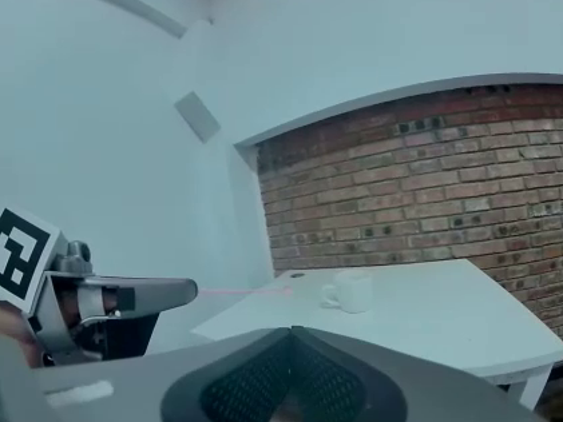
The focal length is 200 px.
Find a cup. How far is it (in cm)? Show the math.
Pixel: (351, 293)
Edge pixels: (322, 291), (372, 291)
Size in pixels = 372 - 322 = 50 px
True size ~ 12.8 cm
Depth = focal length * true size / size in pixels = 200 * 12.8 / 50 = 51.2 cm
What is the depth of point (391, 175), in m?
0.777
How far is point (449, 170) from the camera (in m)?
0.667
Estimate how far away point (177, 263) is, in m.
0.768
